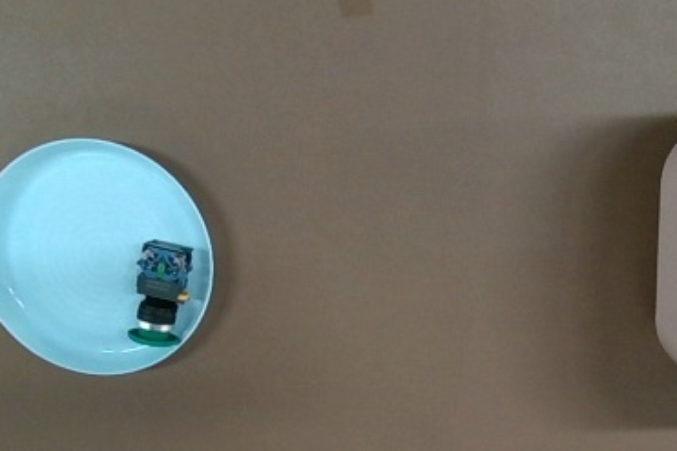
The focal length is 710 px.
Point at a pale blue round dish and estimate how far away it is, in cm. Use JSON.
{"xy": [73, 207], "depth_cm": 54.8}
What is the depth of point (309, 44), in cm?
51.9
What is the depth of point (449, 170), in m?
0.543
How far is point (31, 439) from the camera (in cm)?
60.0
